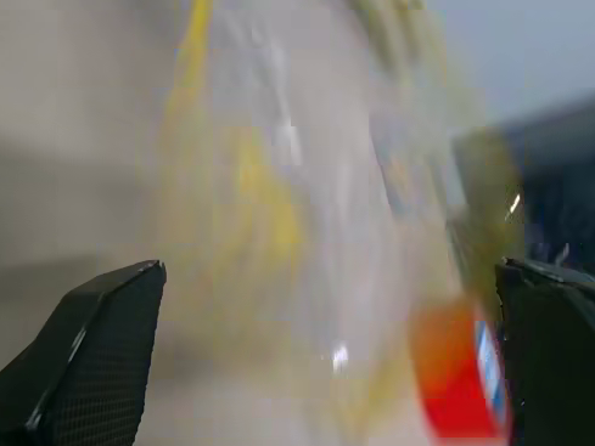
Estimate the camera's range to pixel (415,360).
353 mm
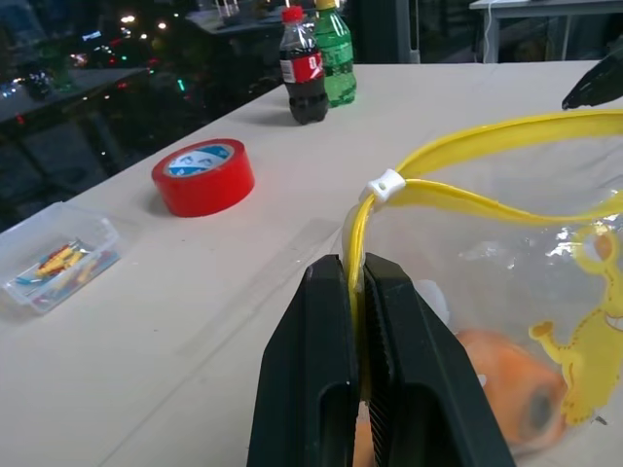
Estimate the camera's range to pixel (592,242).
140 mm
